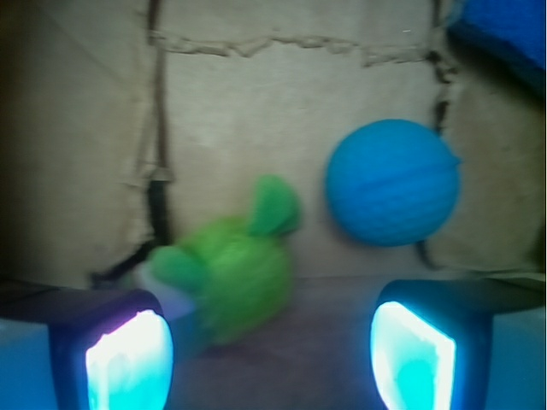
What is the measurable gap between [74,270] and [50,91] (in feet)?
0.242

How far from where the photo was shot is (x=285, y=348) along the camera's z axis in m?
0.108

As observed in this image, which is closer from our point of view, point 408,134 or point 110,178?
point 408,134

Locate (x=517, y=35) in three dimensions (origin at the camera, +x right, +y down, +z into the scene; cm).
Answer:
(7.8, -5.2, 7.3)

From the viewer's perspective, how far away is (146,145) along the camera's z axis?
0.350 ft

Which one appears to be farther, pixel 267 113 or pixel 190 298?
pixel 267 113

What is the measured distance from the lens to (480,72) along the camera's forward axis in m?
0.097

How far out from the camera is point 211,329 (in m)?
0.083

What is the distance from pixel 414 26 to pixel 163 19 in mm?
91

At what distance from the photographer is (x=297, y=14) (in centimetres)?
9.8

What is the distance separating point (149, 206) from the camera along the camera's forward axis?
111 mm

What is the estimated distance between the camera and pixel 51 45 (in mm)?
100

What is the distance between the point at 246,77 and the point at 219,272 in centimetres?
7.1

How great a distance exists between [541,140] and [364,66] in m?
0.078

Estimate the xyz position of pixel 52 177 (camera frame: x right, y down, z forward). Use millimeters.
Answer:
(-85, -13, 111)

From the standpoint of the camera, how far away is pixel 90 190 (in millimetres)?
111

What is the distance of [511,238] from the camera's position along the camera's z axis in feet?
0.350

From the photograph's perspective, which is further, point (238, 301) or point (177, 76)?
point (177, 76)

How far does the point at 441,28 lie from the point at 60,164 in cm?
15.4

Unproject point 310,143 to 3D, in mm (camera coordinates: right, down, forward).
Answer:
(19, -25, 108)

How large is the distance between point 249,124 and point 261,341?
84mm
